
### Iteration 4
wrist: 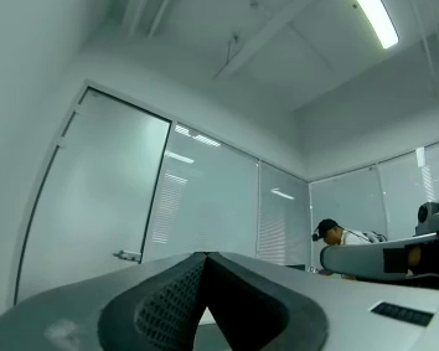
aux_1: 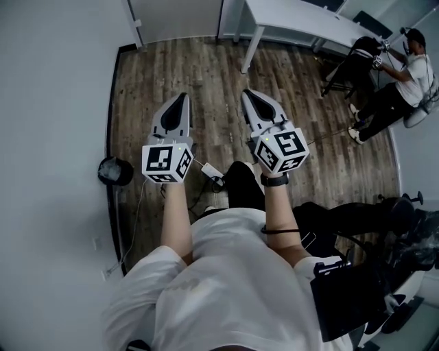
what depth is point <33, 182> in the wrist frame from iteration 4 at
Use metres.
1.00 meters
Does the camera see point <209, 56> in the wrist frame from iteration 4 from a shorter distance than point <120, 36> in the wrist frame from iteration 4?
No

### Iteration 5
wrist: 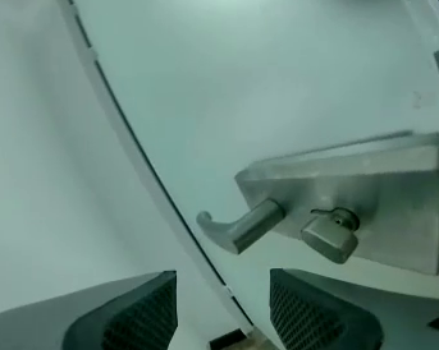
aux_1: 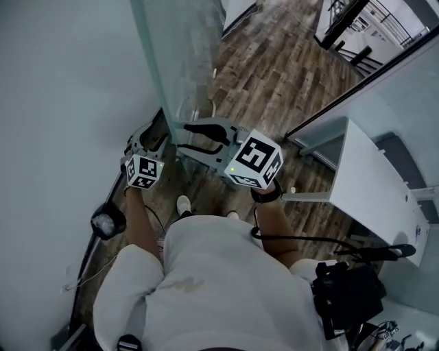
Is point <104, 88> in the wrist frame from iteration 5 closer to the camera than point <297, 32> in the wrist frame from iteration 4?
Yes
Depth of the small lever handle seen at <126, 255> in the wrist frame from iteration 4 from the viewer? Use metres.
1.35 meters
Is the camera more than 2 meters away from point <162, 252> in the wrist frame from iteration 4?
No
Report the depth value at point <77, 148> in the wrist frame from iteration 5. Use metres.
0.73 meters
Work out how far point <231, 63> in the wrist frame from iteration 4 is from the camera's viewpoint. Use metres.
2.30 meters
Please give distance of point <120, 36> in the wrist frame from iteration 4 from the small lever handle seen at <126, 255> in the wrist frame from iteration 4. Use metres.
2.35 meters
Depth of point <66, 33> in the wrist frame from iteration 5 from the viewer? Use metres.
0.67 meters
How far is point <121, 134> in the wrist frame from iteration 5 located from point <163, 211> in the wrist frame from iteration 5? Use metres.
0.38 meters
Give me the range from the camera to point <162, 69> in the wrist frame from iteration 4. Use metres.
1.94 meters
